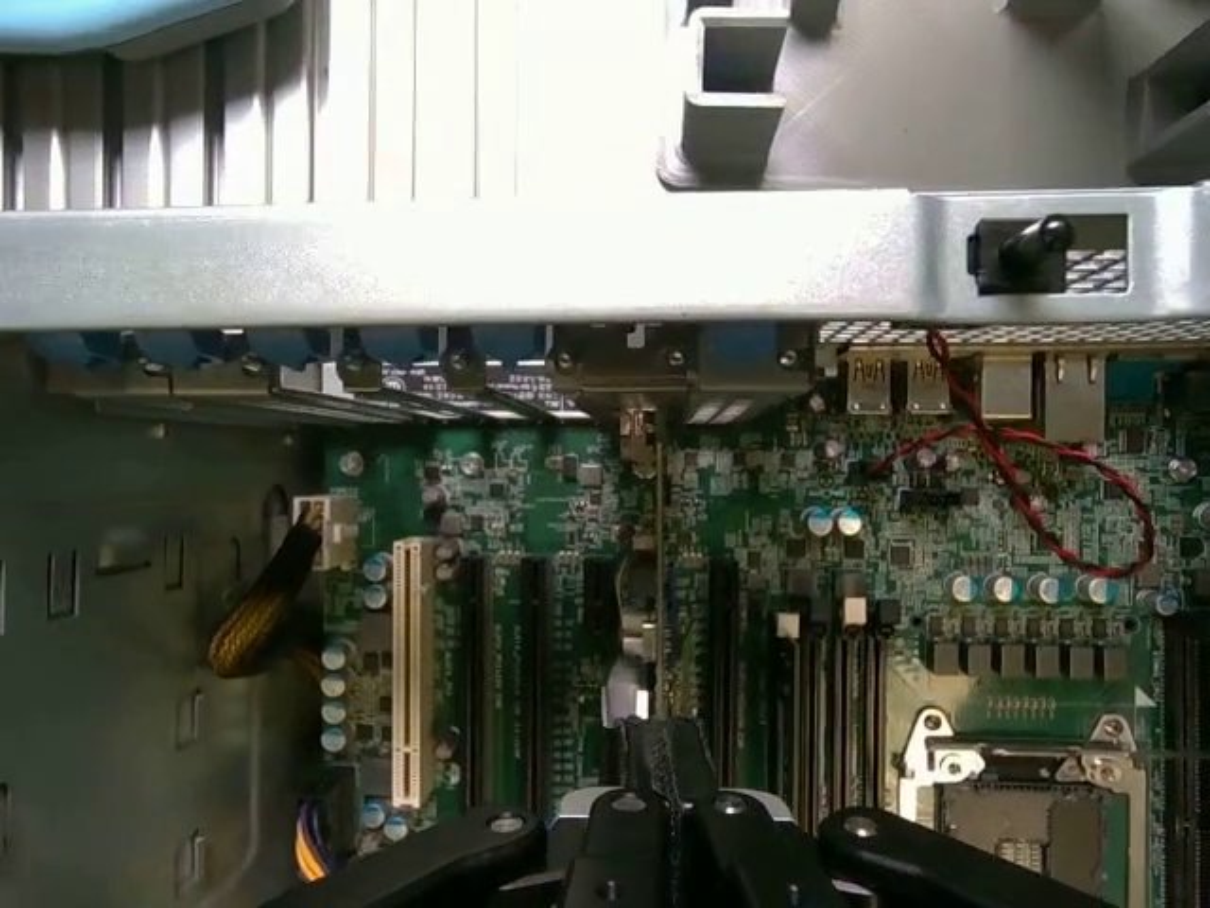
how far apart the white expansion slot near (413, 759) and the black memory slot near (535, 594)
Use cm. Approximately 6.7cm.
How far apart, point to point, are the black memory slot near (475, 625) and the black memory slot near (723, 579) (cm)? Best guess: 8.2cm.
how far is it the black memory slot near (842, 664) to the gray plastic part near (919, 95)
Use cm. I get 19.6cm.
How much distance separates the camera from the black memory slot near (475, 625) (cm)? That's 24.4cm.
